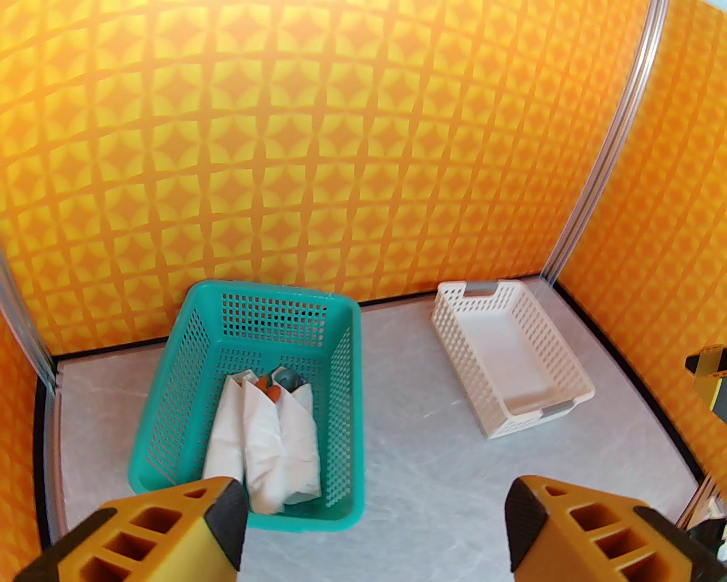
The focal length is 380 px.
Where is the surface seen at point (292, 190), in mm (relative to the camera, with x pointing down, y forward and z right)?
(-162, 526, -105)

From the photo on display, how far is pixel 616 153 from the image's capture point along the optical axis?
685 mm

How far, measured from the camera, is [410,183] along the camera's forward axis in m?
0.603

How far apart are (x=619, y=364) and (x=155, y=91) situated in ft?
3.425

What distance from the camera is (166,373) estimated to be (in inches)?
16.87

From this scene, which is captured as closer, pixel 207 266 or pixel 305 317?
pixel 207 266

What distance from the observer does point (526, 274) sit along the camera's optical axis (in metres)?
0.938

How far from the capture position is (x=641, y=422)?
0.620 m

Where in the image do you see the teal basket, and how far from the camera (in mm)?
(340, 391), 516 mm

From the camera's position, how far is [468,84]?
505mm

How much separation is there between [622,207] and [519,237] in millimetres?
281

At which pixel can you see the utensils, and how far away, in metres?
(267, 389), 0.539 metres

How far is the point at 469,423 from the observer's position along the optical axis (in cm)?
57.7

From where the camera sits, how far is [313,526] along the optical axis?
330 millimetres

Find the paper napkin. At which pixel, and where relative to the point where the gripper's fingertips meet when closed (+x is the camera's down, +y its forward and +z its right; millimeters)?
(267, 442), offset (132, 363, -120)

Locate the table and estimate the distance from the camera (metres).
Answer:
[442, 471], 0.509 metres

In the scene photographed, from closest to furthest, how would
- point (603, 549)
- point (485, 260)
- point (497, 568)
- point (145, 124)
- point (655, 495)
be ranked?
point (603, 549) → point (145, 124) → point (497, 568) → point (655, 495) → point (485, 260)

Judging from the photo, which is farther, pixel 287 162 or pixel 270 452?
pixel 287 162

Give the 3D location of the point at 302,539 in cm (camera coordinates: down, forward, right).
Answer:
(29.5, 40.4, -7.9)

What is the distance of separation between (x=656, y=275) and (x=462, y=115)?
22.55 inches

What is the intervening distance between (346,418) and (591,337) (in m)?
0.657
